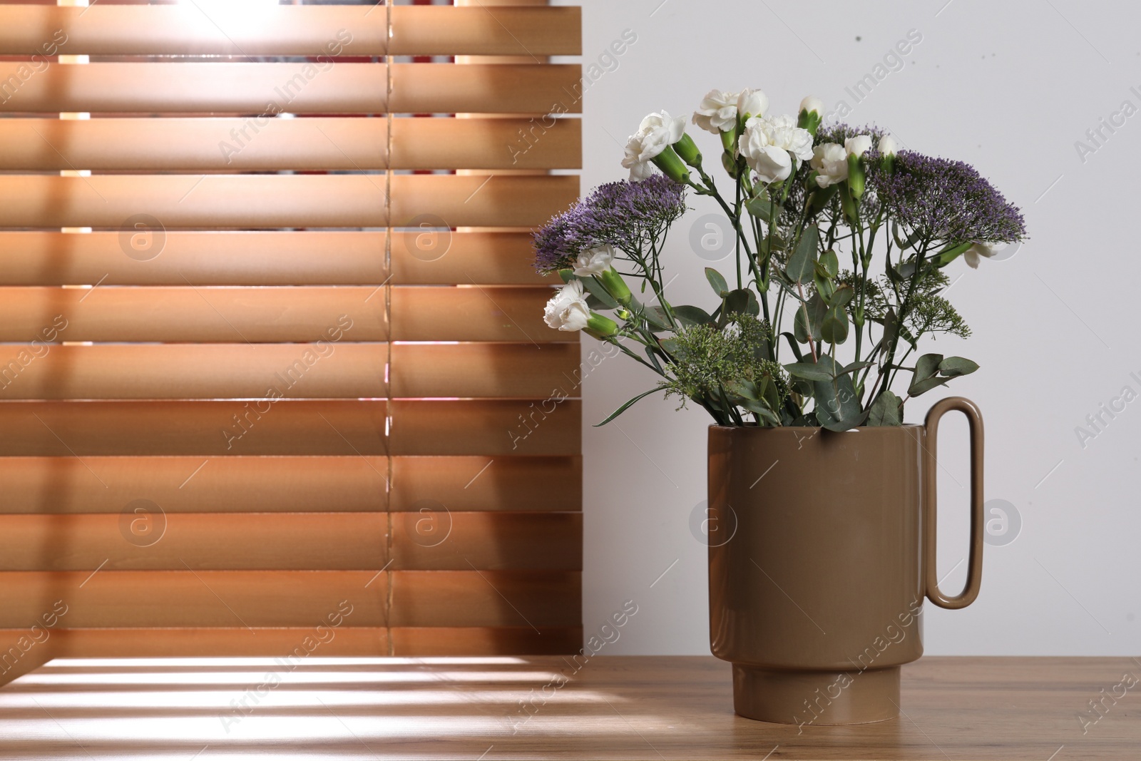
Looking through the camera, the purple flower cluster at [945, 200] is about 28.6 inches away.
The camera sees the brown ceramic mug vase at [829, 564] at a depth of 28.8 inches.
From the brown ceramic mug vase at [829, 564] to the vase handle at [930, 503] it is 3.3 inches.
